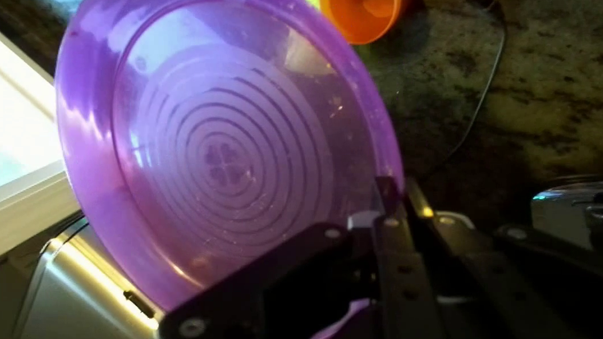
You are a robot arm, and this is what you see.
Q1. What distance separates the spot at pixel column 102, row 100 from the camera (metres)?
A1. ~0.216 m

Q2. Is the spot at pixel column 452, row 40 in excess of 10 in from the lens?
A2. yep

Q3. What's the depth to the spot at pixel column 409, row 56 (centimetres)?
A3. ~47.9 cm

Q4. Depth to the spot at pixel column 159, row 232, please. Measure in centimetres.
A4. ~24.0 cm

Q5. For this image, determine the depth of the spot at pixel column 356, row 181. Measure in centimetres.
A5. ~17.6 cm

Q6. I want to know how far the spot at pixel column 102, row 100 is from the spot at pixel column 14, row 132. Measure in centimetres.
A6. ~64.2 cm

